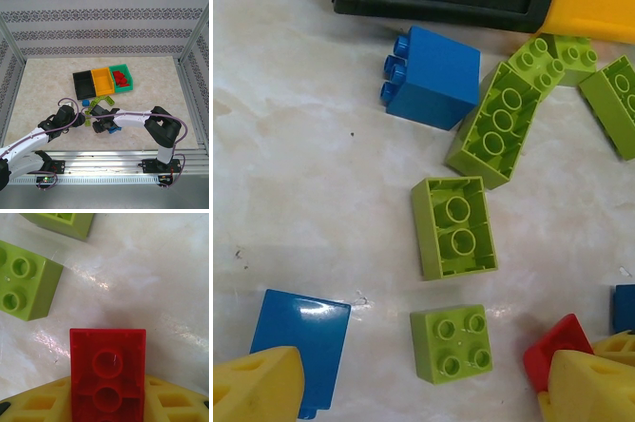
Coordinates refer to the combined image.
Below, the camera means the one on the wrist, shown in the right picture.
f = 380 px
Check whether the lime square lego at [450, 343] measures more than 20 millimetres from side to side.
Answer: yes
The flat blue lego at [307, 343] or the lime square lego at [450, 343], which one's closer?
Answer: the flat blue lego
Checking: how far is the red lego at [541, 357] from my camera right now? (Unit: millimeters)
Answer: ~188 millimetres
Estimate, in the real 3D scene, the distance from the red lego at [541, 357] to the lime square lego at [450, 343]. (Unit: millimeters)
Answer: ~52 millimetres
